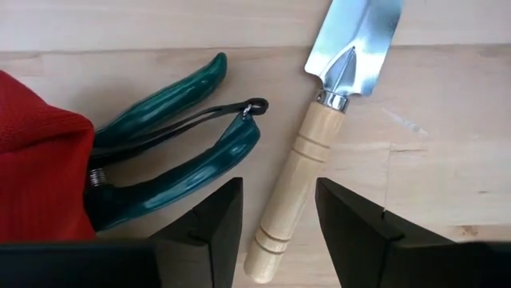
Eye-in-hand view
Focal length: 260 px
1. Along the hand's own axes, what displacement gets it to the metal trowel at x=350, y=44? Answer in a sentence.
Move 3.2 cm to the right, 5.9 cm up and 2.9 cm forward.
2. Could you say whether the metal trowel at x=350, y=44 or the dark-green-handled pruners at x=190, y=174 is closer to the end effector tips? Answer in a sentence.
Measured against the metal trowel at x=350, y=44 and the dark-green-handled pruners at x=190, y=174, the gripper tips sit closer to the dark-green-handled pruners.
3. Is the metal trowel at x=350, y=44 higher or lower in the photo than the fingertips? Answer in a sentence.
The metal trowel at x=350, y=44 is higher in the photo.
